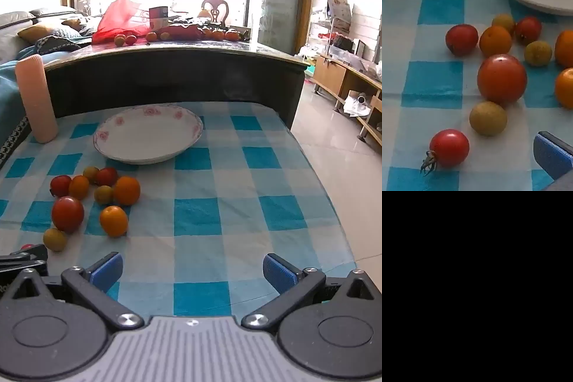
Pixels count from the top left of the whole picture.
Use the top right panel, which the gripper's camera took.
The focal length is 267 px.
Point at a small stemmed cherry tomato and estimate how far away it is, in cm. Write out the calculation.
Location: (449, 147)
Edges: (426, 154), (468, 142)
Span in the image = sqrt((468 - 426)**2 + (154 - 142)**2) = 44 px
Actual span ~ 3.2 cm
Distance = focal length * actual span / span in the image = 267 * 3.2 / 44 = 19.4 cm
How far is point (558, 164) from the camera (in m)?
0.10
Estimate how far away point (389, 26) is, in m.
0.31
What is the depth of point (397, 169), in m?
0.20
